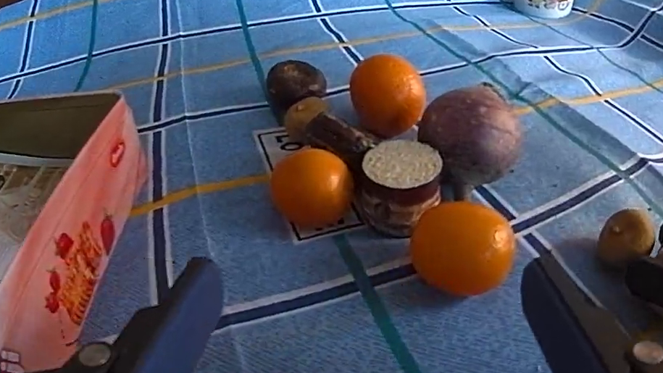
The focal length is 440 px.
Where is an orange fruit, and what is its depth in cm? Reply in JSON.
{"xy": [461, 242], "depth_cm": 15.3}
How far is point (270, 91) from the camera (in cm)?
27.3
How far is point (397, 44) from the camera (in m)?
0.376
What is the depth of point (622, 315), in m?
0.151
